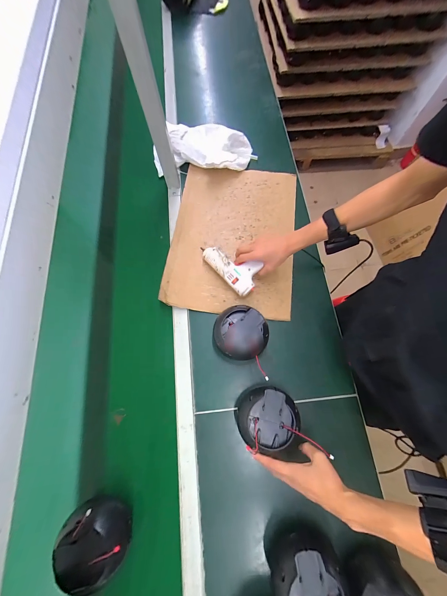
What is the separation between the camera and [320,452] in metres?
0.42

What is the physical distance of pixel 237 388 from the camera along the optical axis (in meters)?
0.58

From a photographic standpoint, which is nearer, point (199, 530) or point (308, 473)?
point (308, 473)

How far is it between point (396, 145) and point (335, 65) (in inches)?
26.92

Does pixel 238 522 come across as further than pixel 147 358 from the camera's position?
No

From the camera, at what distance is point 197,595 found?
0.45 meters

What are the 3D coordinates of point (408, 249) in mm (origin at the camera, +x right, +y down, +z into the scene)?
(1044, -273, 1292)

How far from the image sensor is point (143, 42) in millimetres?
474

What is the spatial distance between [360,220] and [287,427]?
438 mm

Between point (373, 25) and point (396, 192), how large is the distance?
1.31 meters

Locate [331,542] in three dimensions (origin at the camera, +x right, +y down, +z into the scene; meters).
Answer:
(0.211, 0.479, 0.448)

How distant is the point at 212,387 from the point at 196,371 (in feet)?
0.18

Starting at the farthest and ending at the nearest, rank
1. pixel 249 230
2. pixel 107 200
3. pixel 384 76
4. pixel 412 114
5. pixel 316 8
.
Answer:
pixel 412 114 > pixel 384 76 > pixel 316 8 > pixel 107 200 > pixel 249 230

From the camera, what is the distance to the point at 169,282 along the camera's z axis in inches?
25.22

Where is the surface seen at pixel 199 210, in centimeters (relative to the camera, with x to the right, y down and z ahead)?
(-7.6, -27.5, 71.8)

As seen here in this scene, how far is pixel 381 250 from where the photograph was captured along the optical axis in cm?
140.8

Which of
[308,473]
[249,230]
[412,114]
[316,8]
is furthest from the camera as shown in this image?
[412,114]

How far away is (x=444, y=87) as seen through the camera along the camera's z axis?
4.111 ft

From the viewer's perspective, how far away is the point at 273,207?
72.9 centimetres

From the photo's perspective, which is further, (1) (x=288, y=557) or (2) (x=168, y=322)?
(2) (x=168, y=322)

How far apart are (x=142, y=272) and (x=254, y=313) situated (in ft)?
2.30

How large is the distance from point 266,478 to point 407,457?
34.0 centimetres

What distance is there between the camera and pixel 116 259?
3.243ft
